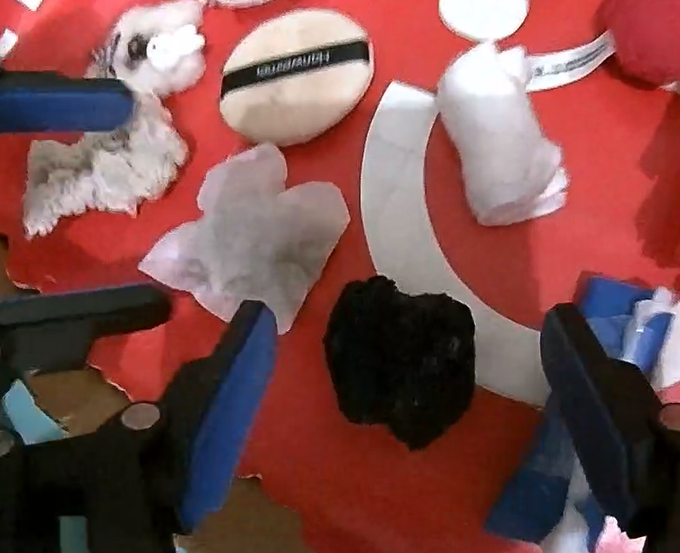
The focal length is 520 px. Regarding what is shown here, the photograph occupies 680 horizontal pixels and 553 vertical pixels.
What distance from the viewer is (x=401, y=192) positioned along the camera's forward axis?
6.20 inches

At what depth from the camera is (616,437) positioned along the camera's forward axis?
0.238 feet

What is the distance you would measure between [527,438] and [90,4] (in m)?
0.252

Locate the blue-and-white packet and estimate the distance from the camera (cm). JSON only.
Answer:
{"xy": [553, 477], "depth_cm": 11.8}

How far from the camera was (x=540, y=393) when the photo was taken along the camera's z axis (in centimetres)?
13.6

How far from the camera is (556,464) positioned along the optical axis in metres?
0.118

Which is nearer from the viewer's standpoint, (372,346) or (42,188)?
(372,346)

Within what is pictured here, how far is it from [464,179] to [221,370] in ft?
0.292

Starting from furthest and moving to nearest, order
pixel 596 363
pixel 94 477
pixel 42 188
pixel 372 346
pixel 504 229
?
pixel 42 188 > pixel 504 229 > pixel 372 346 > pixel 596 363 > pixel 94 477

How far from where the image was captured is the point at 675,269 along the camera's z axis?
129 mm

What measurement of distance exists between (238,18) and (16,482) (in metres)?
0.188

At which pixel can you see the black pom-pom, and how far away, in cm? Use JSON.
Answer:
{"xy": [400, 367], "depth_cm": 11.8}

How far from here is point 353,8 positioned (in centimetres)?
17.6

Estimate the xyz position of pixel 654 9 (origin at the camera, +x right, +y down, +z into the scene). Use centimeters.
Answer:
(9.3, -7.6, 11.9)

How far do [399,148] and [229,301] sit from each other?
0.071 m

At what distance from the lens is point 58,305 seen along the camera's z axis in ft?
0.347

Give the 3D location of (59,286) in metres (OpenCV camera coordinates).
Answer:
(-0.107, 0.008, 0.181)

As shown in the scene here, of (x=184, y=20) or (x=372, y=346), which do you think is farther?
(x=184, y=20)

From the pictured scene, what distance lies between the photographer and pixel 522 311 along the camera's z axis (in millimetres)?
142
